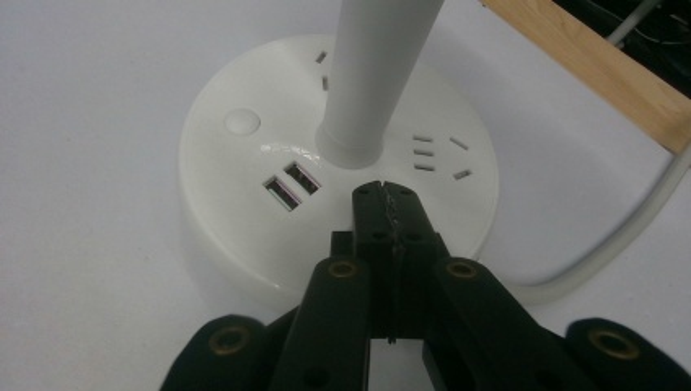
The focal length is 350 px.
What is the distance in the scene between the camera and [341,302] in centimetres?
6.1

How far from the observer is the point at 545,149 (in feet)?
0.595

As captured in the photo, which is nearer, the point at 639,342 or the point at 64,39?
the point at 639,342

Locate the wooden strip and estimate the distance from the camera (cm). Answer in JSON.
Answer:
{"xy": [587, 65], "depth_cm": 25.5}

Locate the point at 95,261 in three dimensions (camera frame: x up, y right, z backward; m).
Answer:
(-0.023, -0.086, -0.122)

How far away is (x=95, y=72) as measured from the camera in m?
0.159

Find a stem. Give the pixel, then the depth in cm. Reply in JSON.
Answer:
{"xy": [383, 74], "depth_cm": 7.7}

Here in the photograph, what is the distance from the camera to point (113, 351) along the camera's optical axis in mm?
111

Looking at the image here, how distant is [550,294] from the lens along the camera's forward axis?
0.141 m

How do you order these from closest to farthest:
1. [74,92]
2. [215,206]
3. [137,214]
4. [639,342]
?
1. [639,342]
2. [215,206]
3. [137,214]
4. [74,92]

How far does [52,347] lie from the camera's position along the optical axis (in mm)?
109

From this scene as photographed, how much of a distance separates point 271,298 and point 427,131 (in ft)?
0.270

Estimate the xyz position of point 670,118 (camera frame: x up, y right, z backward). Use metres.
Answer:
(0.054, 0.225, -0.242)

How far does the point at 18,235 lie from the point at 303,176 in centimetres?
10.2

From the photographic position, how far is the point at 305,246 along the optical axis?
106 mm

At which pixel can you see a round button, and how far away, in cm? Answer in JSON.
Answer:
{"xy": [243, 123], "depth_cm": 12.3}

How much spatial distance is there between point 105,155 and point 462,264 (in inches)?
5.58

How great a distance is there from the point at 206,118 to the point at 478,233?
0.329ft

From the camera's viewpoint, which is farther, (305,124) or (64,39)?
(64,39)

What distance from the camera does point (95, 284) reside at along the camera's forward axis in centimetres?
11.9
